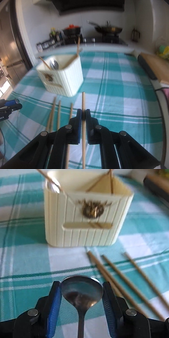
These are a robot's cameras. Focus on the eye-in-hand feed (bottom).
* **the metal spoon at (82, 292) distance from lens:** 108 mm.
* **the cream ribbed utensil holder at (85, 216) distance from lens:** 241 mm.
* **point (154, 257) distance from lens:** 318 mm.
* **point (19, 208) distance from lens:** 366 mm.
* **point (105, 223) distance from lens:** 265 mm.
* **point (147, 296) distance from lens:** 246 mm.
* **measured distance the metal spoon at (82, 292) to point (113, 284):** 158 mm.
